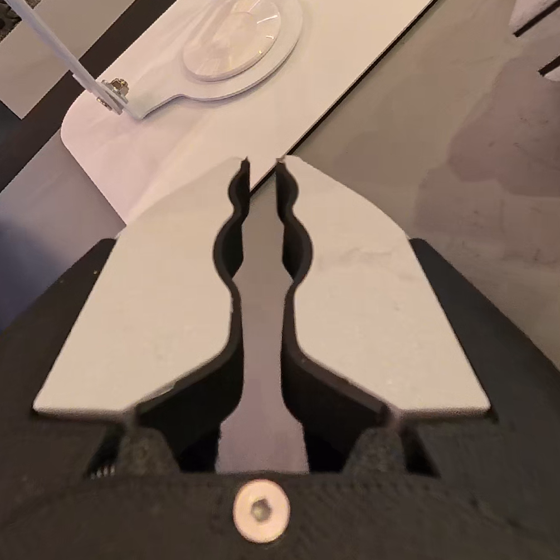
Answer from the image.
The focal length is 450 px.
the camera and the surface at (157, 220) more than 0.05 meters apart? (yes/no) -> Yes.
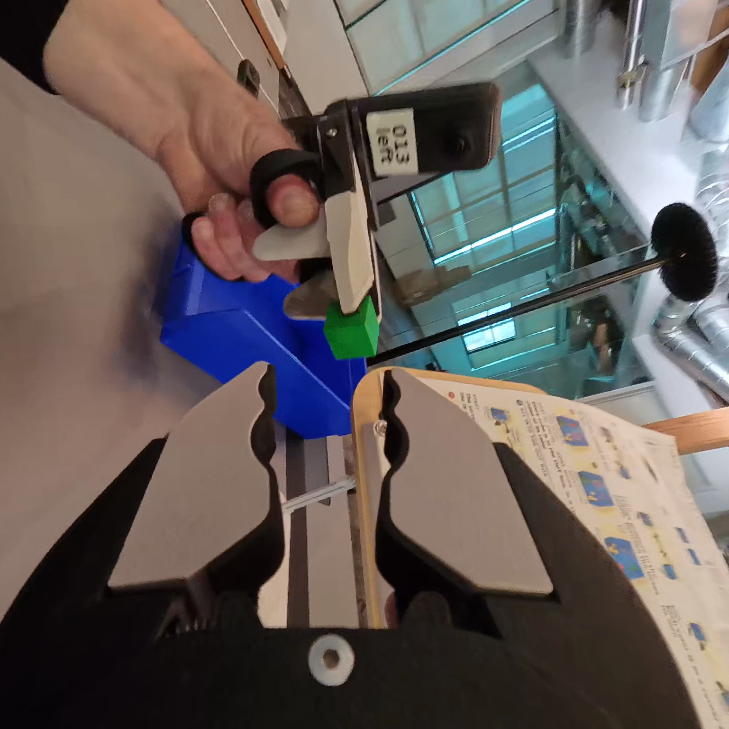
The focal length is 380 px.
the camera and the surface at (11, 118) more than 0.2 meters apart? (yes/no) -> Yes.
